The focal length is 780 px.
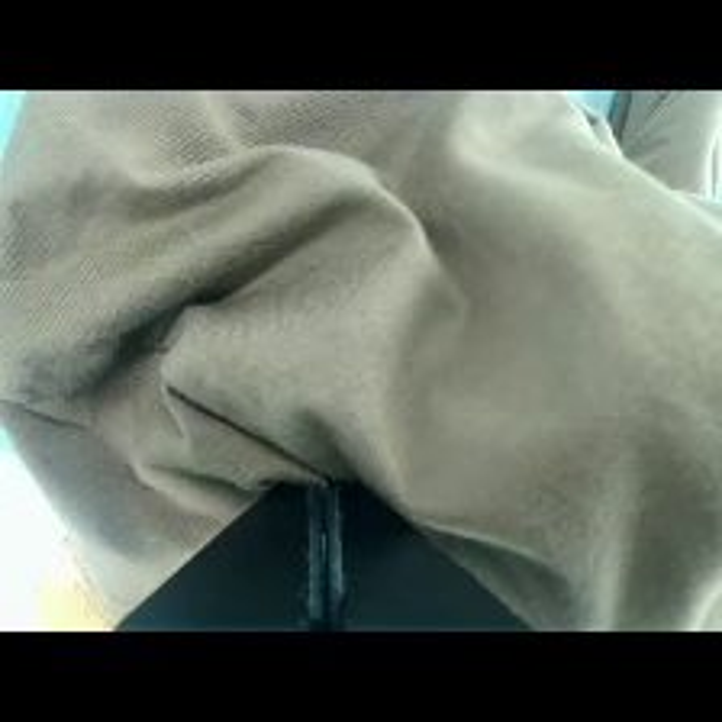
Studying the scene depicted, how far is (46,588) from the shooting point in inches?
7.29

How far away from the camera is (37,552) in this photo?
0.591 feet

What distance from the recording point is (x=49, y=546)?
18.2 cm
